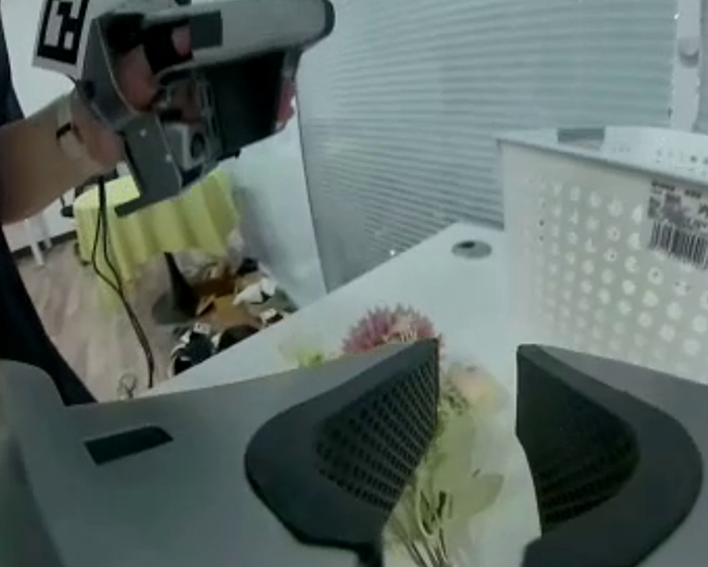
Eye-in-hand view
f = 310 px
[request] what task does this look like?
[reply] picking up artificial-looking flowers with a gripper
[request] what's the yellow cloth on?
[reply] The yellow cloth is draped over a table in the background.
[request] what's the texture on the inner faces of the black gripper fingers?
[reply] a grid of small raised or recessed cells
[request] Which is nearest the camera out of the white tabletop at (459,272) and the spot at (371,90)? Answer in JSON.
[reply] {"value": "white tabletop at (459,272)"}
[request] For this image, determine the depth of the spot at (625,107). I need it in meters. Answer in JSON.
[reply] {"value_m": 0.281}
